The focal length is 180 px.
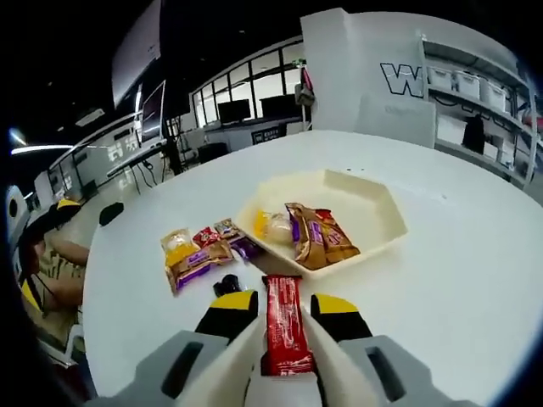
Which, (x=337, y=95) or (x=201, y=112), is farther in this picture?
(x=201, y=112)

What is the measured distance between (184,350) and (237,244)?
16.8cm

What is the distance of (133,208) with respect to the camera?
0.375 metres

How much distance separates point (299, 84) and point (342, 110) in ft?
2.371

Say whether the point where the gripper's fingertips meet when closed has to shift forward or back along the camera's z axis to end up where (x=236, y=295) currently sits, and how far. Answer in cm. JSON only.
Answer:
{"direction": "back", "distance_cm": 3.3}

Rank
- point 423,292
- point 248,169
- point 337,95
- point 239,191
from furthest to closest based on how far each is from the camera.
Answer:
1. point 337,95
2. point 248,169
3. point 239,191
4. point 423,292

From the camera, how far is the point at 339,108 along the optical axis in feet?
6.876

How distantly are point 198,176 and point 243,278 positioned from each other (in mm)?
404

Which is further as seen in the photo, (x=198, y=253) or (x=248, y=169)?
(x=248, y=169)

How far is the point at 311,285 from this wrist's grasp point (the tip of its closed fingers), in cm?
3.9

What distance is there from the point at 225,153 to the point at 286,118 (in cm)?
99.6

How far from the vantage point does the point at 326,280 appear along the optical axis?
0.531 ft

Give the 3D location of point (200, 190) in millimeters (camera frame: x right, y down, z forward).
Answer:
(-189, -53, 388)

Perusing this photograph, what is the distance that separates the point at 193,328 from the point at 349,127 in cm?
265.4

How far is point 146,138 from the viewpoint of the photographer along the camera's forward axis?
1.983 feet

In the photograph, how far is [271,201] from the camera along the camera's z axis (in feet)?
0.905

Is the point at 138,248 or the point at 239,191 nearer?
the point at 138,248

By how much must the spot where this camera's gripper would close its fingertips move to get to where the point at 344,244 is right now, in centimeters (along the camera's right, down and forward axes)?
(5.3, -2.3, 4.5)

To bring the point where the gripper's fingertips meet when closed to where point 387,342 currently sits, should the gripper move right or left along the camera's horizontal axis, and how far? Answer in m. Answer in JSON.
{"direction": "right", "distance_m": 0.031}

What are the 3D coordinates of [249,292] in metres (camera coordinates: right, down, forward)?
(-0.019, 0.048, 0.099)

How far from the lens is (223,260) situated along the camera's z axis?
18.4 centimetres

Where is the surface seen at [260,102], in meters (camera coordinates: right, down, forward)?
(-0.494, -2.591, 3.595)

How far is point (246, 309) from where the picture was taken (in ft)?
0.261

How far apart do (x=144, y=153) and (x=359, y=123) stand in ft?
8.221

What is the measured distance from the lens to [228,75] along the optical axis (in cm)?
367.9

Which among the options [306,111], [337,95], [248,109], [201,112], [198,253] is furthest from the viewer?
[201,112]

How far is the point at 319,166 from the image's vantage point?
0.421 m
